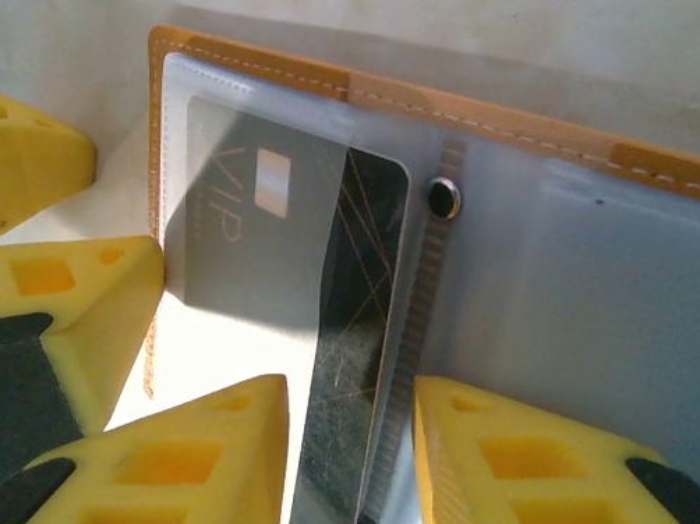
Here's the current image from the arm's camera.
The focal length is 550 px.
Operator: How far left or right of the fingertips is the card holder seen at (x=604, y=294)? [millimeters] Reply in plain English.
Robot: Around 37 millimeters to the right.
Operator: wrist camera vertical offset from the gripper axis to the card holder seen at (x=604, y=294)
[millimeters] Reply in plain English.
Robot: Go 25 millimeters up.
